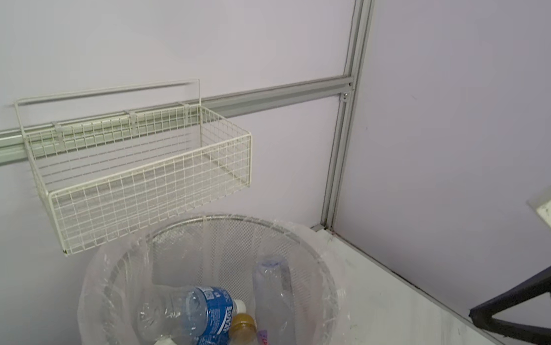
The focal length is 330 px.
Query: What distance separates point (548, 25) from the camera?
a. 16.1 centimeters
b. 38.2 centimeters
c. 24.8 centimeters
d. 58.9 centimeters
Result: d
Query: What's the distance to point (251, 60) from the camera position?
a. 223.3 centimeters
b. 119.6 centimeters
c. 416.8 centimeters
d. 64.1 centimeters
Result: d
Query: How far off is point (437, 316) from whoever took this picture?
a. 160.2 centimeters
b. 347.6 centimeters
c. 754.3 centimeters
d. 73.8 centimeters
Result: d
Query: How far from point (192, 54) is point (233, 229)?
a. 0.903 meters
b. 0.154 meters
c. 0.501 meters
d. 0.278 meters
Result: d
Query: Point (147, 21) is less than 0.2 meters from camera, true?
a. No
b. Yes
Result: a
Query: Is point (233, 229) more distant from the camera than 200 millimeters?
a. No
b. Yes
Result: b
